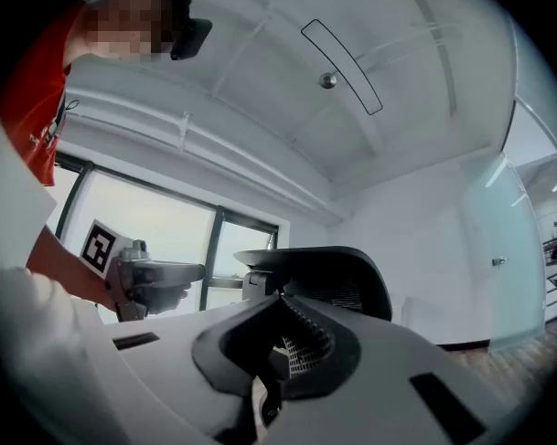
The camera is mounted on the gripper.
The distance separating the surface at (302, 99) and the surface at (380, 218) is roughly 2.31 m.
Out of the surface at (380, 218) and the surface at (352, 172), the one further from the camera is the surface at (352, 172).
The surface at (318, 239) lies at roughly 2.55 m from the camera.
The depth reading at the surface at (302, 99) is 1.74 m.
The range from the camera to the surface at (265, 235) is 2.26 m.
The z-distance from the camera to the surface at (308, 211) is 2.37 m.
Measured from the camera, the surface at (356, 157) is 2.62 m away.
